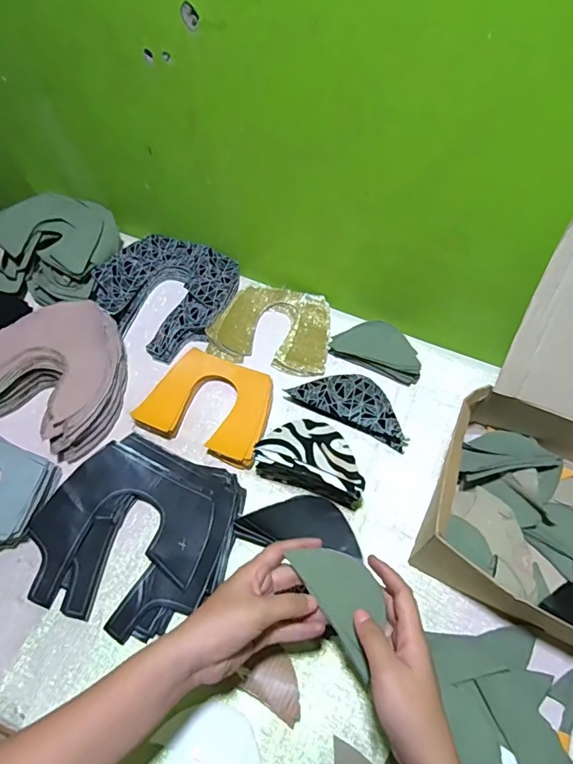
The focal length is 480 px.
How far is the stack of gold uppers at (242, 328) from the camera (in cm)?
68.4
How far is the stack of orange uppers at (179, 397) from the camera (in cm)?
60.4
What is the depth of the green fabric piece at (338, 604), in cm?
40.7
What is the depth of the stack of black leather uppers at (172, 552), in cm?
52.6
